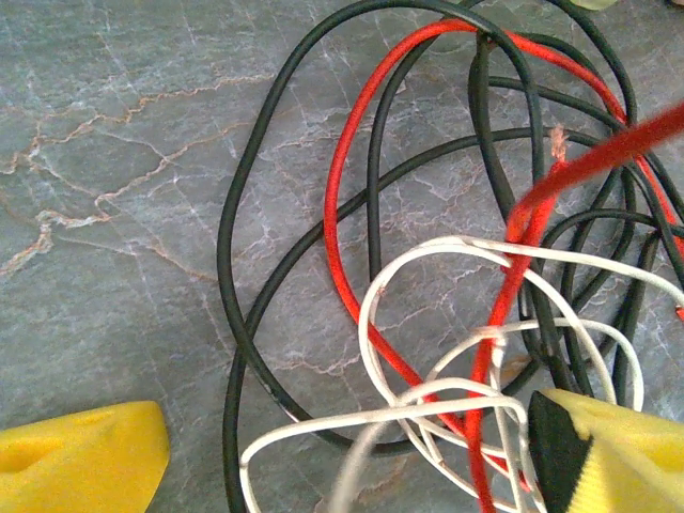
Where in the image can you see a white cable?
(374,309)

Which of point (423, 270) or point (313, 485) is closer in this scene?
point (313, 485)

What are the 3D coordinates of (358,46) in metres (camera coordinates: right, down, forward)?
(0.007, -0.065, 0.129)

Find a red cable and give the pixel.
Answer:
(331, 216)

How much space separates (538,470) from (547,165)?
100mm

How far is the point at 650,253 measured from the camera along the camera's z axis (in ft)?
0.496

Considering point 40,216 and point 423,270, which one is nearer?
point 40,216

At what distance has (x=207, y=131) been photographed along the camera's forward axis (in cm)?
10.9

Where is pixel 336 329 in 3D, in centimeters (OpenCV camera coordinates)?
(0.0, 1.9, 11.1)

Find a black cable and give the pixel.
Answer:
(227, 221)

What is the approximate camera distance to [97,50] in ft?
0.339

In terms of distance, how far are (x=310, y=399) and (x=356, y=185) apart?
0.059 m

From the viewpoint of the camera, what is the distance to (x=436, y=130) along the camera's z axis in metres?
0.133

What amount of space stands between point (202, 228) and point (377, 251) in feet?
0.151

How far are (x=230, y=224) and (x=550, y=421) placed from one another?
0.082 metres

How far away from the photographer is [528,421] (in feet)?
0.305

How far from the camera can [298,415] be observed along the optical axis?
0.101 metres

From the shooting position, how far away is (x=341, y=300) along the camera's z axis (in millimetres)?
113

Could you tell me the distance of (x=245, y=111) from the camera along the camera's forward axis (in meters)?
0.113
